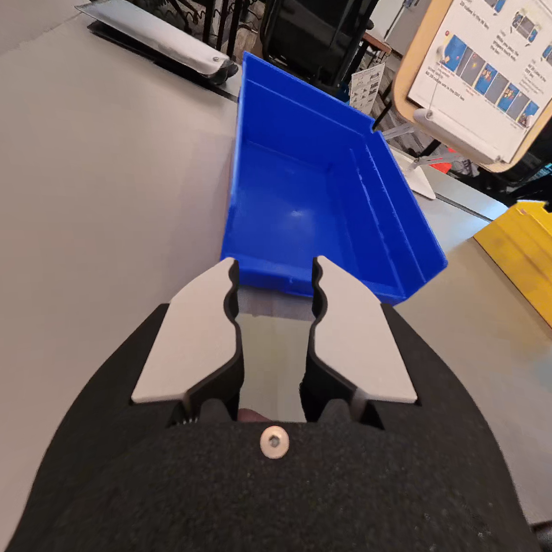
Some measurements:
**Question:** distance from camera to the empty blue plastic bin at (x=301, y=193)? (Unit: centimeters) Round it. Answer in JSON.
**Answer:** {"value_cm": 37}

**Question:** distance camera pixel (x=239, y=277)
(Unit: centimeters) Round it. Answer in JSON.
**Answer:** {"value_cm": 21}

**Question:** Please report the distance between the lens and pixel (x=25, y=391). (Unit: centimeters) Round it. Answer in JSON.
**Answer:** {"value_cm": 15}

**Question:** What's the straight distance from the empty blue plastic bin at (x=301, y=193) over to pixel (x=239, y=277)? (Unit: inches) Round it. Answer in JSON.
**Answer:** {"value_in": 9}

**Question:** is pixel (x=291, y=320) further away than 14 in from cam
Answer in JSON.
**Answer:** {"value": false}

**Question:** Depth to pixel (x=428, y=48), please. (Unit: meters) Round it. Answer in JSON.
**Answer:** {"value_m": 0.38}

